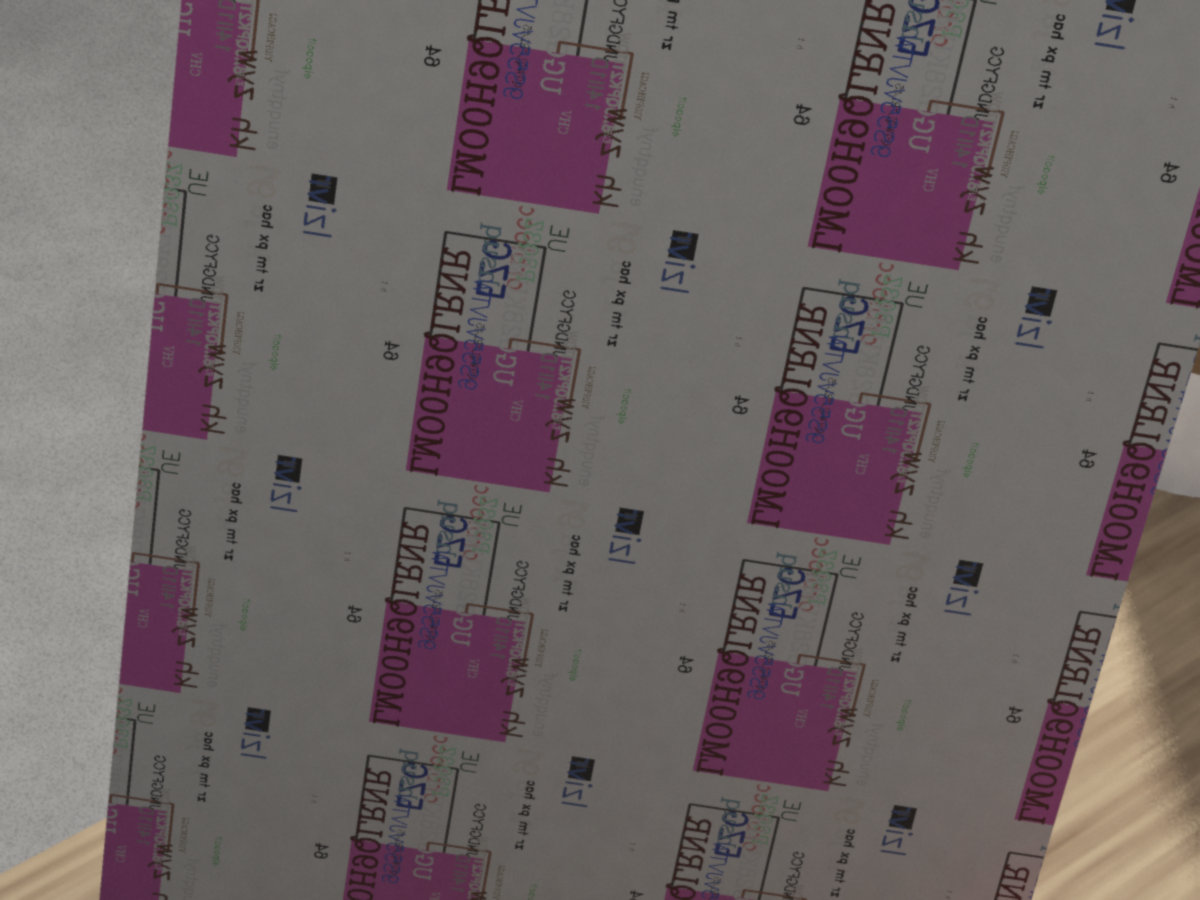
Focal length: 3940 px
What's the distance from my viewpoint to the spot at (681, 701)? 780 mm
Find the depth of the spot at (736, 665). 773 mm
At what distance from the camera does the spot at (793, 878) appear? 808 mm
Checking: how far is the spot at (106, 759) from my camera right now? 2000 mm
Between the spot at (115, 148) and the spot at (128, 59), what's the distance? 98 mm
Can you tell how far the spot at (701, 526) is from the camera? 751 mm
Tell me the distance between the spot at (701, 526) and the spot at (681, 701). 45 mm
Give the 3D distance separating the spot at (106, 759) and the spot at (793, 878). 1228 mm
